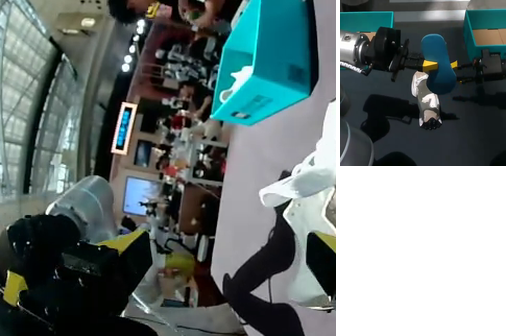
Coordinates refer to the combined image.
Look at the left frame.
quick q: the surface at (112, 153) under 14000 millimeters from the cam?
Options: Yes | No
Yes

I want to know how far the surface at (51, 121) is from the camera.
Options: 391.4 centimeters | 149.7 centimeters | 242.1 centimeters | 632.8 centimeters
632.8 centimeters

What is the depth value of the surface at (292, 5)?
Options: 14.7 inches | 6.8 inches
14.7 inches

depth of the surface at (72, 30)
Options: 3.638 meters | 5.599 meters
5.599 meters

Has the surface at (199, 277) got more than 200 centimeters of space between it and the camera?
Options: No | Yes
Yes

